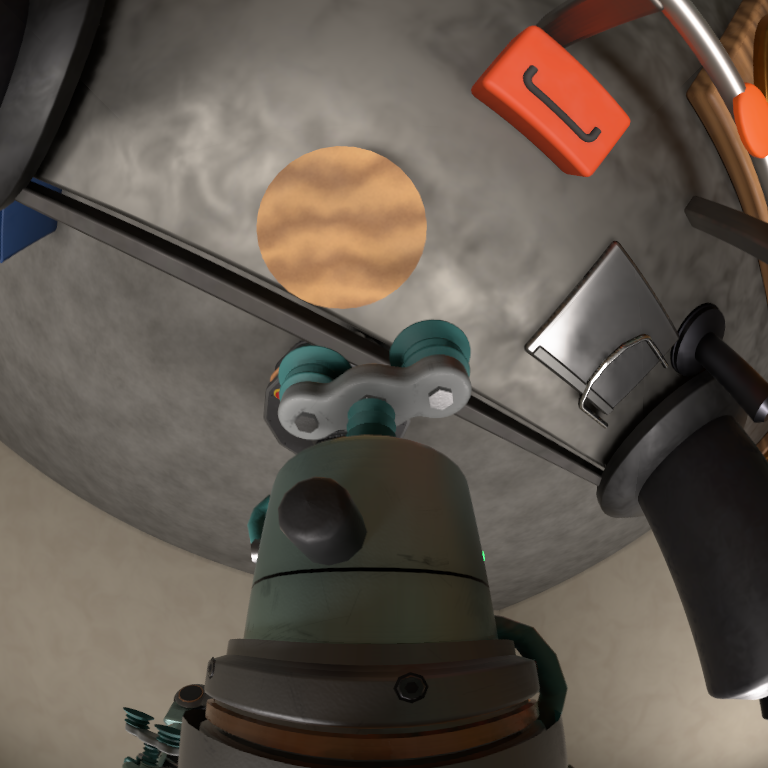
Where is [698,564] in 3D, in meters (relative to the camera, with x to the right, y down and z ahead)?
(0.497, 0.285, 0.294)

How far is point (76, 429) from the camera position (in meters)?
1.647

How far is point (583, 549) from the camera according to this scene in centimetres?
287.5

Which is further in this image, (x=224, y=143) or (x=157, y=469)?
(x=157, y=469)

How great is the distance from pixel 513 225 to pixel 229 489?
2197 mm

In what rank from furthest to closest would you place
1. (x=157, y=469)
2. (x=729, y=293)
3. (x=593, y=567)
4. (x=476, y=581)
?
1. (x=593, y=567)
2. (x=157, y=469)
3. (x=729, y=293)
4. (x=476, y=581)

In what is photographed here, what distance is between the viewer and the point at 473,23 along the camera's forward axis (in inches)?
6.44

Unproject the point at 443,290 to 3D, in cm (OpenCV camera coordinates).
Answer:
(6.3, -10.0, 33.9)

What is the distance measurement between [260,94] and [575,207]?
335mm

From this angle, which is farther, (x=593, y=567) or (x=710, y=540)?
(x=593, y=567)

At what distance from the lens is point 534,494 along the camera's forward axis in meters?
2.045

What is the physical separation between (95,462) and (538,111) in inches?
120.77

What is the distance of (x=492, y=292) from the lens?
0.340 meters

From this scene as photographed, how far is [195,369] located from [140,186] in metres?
1.294

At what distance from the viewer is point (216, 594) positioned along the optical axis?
258.1 cm

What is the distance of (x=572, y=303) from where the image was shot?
33.0 centimetres

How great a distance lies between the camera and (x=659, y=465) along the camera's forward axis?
1.436ft

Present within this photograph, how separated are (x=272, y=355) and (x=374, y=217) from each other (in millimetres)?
1213

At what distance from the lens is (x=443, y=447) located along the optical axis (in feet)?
5.585

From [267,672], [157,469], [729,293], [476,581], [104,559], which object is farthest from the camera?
[104,559]

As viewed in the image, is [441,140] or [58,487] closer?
[441,140]

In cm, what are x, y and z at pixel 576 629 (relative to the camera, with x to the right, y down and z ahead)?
(255.5, 325.9, 300.0)

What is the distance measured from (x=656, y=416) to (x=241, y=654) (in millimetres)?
603
